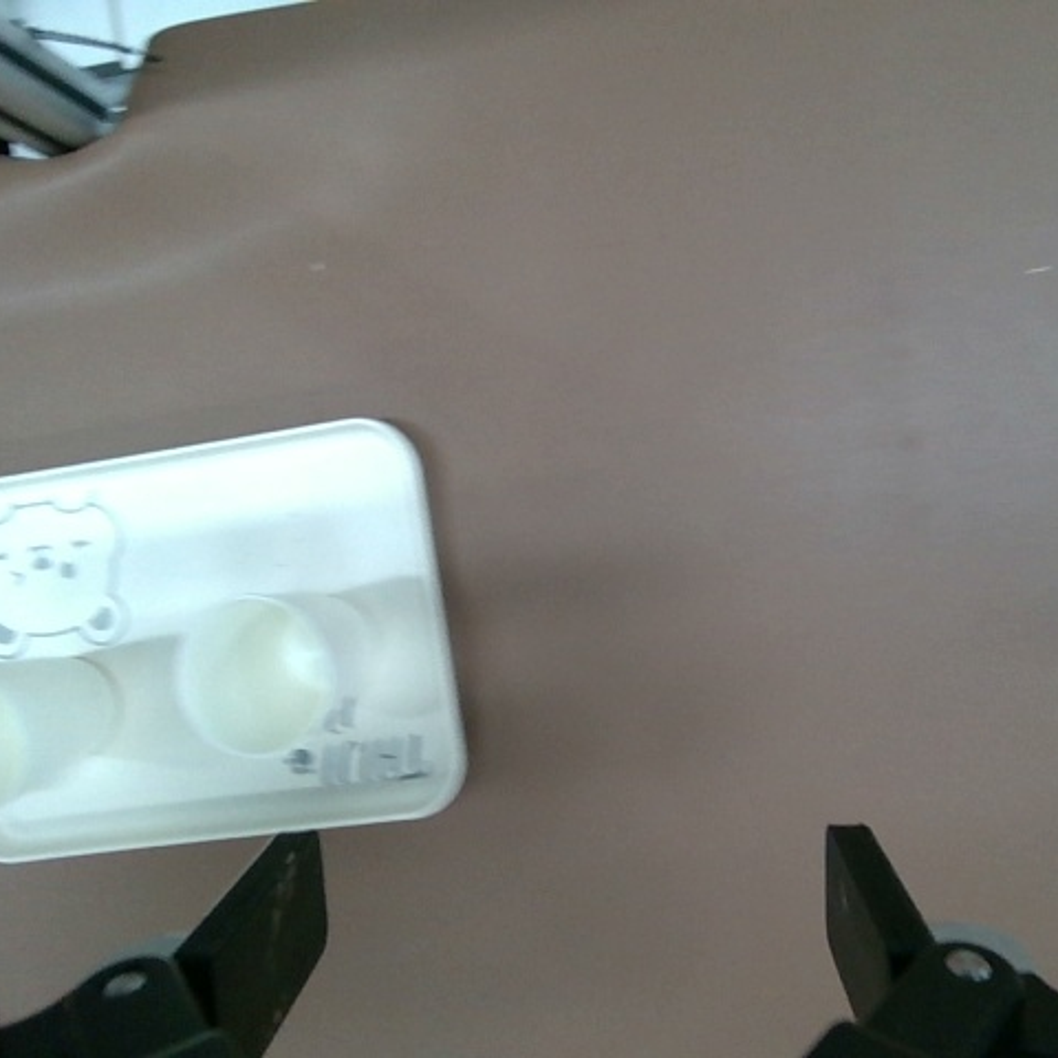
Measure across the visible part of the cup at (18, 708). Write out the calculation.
True size ≈ 6.5 cm
Endpoints: (18, 662), (18, 794)
Apparent size = 794 − 662 = 132 px
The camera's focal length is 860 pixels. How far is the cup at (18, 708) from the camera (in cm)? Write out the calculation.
Depth = focal length × true size / apparent size = 860 × 6.5 / 132 = 42.3 cm
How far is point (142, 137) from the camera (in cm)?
47.3
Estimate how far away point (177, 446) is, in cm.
47.9
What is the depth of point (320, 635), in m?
0.464
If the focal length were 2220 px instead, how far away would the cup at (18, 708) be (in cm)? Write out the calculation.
Depth = focal length × true size / apparent size = 2220 × 6.5 / 132 = 109.3 cm
